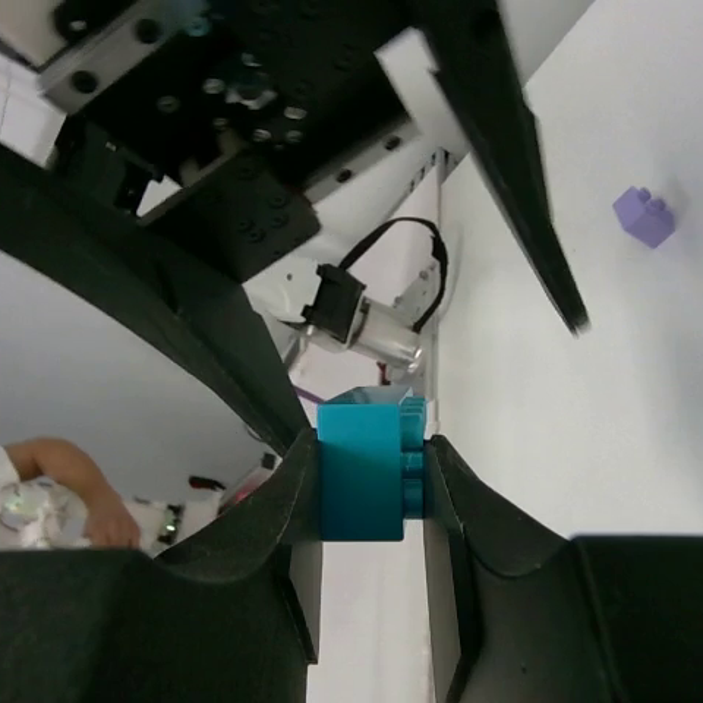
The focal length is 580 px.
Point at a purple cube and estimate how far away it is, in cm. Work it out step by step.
Position in the image: (645, 216)
Endpoints: (622, 194), (666, 237)
Apparent size = sqrt((666 - 622)**2 + (237 - 194)**2) = 62 px
Physical size ~ 4.3 cm
Distance from the camera = focal length * physical size / apparent size = 580 * 4.3 / 62 = 40.2 cm
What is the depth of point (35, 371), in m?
1.476
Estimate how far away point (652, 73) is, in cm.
47.8
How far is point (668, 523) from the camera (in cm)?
32.7
